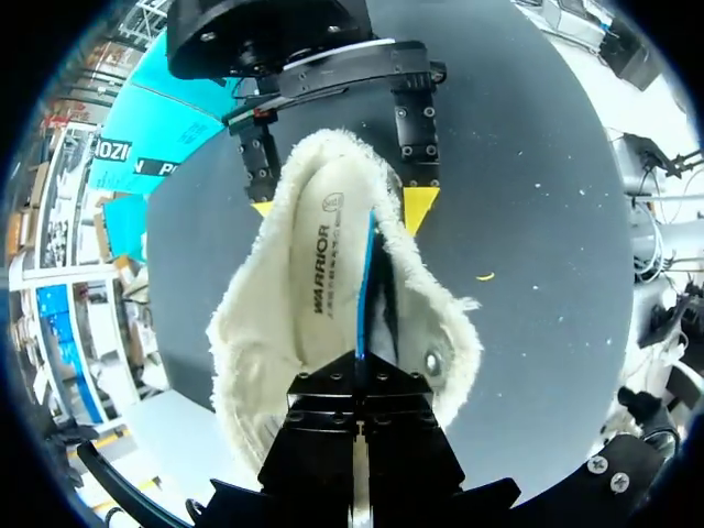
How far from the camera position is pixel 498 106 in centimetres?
11.5

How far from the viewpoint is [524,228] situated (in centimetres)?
12.1

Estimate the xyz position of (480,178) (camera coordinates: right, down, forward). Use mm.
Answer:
(79, -60, 128)

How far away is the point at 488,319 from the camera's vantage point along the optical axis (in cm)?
13.4

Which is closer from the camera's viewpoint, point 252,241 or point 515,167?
point 515,167

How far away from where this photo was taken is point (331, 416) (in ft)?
0.218

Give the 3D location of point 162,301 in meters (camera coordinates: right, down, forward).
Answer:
(-0.320, 0.051, 0.276)

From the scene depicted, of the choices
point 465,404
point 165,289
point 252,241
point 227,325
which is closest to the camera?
point 227,325

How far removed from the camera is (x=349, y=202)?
120mm

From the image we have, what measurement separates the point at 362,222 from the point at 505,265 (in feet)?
0.312

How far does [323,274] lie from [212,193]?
0.631 feet

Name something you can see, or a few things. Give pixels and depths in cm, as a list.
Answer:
- insole (326,264): 12.0 cm

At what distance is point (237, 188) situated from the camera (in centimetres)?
19.7

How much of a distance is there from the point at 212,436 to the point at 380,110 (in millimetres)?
397

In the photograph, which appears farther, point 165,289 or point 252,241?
point 165,289

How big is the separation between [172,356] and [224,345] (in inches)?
13.65

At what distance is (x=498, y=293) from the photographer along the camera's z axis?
131 mm

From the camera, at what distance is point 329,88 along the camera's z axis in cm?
8.8
